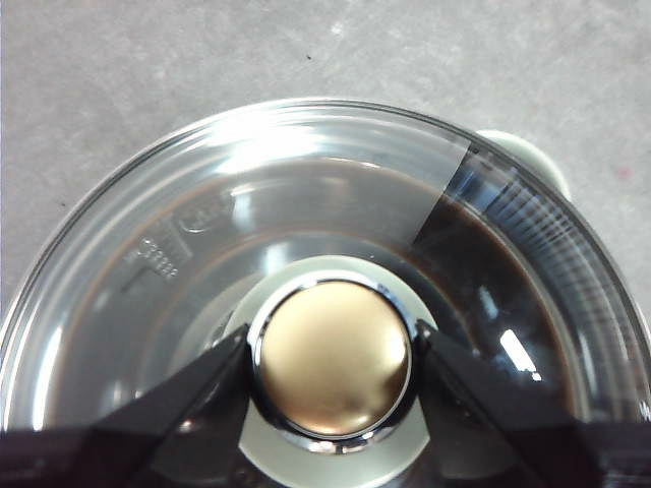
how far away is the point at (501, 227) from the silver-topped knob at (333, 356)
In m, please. Roughly 0.117m in a straight line.
